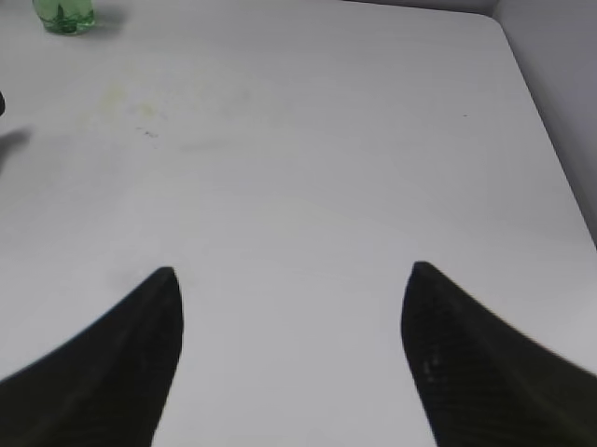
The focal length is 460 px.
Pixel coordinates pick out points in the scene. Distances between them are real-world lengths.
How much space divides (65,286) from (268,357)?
15.6 cm

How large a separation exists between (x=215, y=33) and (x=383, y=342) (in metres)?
0.402

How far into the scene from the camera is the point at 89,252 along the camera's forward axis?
352 millimetres

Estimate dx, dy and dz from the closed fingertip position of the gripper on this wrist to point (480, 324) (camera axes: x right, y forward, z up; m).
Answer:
(0.036, -0.033, 0.003)

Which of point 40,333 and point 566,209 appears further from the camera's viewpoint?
point 566,209

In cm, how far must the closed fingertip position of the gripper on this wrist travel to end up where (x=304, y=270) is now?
23.9

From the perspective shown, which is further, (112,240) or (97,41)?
(97,41)

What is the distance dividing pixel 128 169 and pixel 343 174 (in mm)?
193

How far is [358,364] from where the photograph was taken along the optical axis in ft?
1.042

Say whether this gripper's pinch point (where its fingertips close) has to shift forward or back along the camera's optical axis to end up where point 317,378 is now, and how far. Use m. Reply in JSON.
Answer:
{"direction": "forward", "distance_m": 0.188}

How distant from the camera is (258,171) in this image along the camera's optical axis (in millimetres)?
417

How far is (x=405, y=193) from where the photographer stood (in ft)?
1.367

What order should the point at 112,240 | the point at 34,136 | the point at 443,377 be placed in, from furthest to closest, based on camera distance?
the point at 34,136, the point at 112,240, the point at 443,377

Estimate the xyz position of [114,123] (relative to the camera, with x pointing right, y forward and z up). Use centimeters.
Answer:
(-17.7, 43.9, 8.0)

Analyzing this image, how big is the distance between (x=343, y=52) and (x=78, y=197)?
1.095ft

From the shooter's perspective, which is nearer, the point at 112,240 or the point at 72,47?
the point at 112,240

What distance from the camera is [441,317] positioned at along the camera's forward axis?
0.096 m

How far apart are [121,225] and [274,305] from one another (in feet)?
0.461

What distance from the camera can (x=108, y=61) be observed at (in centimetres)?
49.4

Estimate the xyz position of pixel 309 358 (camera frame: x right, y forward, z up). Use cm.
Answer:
(0.6, 31.7, -10.5)

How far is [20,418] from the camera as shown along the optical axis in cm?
6.1

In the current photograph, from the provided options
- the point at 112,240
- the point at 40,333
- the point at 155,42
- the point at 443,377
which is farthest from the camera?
the point at 155,42

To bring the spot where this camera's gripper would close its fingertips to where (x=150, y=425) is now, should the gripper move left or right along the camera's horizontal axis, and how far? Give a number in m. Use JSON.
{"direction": "left", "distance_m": 0.031}

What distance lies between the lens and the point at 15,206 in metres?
0.372

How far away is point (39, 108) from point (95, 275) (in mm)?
202

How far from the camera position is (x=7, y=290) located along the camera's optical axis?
1.075 feet

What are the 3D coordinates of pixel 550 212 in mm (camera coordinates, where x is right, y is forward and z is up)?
(227, 417, -6)
